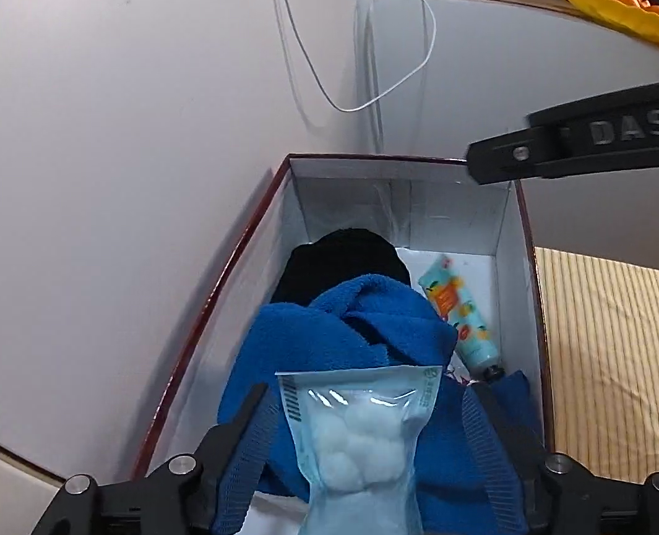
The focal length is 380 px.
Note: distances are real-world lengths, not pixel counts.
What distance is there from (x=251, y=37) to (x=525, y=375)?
27.6cm

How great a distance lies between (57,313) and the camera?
0.12 m

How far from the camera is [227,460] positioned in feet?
0.25

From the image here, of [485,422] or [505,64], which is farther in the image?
[505,64]

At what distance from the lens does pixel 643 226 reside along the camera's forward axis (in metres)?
0.56

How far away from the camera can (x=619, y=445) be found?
19.2 centimetres

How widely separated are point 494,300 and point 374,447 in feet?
0.60

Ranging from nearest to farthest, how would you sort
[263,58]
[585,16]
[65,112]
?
[65,112], [263,58], [585,16]

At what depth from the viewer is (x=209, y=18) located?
185mm

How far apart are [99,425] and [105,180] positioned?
0.361 feet

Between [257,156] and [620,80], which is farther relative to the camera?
[620,80]

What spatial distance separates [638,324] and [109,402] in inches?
15.51

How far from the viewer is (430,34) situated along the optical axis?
0.48 m

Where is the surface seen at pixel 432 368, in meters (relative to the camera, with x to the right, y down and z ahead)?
(0.044, 0.044, 0.157)

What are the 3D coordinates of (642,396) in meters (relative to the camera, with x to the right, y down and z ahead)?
(0.244, 0.099, 0.212)

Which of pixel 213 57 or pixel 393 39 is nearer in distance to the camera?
pixel 213 57

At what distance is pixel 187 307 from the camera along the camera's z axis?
0.21 metres

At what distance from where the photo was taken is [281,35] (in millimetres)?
275

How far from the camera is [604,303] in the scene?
27.8 centimetres

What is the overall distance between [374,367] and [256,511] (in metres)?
0.13

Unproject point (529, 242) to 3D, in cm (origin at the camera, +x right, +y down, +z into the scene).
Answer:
(11.6, -1.6, 20.1)

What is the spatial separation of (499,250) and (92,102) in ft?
0.99

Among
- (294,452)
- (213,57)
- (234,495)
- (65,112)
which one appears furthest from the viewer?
(213,57)
